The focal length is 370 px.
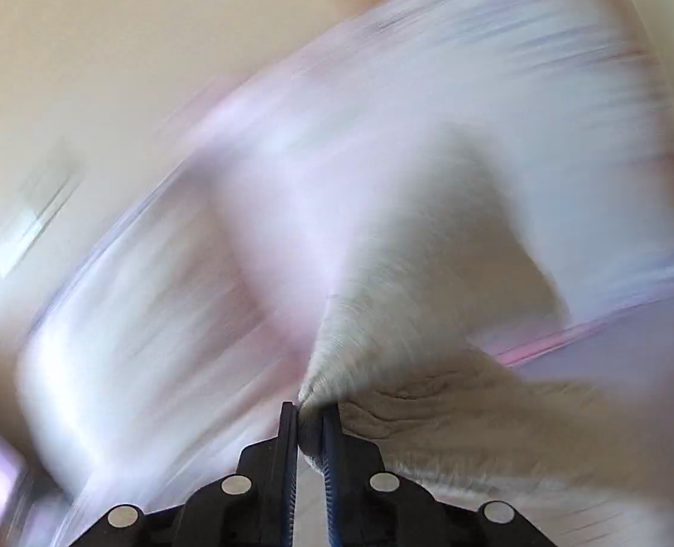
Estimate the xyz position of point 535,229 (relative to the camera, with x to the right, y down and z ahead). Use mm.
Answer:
(146, -36, 242)

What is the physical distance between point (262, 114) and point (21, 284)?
1.948 ft

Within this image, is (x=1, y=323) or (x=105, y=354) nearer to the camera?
(x=105, y=354)

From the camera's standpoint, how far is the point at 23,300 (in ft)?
1.73

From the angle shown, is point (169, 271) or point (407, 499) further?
point (169, 271)

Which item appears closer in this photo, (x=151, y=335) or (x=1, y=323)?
(x=151, y=335)

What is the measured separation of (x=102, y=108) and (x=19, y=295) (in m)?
0.43

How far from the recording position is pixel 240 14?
0.33m

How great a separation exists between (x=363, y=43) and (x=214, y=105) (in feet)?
0.68

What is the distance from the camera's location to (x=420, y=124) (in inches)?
10.21

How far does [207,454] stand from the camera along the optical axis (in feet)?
1.24

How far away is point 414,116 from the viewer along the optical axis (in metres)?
0.26

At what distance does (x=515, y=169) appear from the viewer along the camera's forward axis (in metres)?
0.24

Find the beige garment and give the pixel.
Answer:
[430,313]

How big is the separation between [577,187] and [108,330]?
0.48 m

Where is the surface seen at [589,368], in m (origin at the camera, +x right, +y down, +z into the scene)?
(0.180, 0.060, 0.209)

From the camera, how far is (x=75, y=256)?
476mm

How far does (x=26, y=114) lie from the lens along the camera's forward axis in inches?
15.07
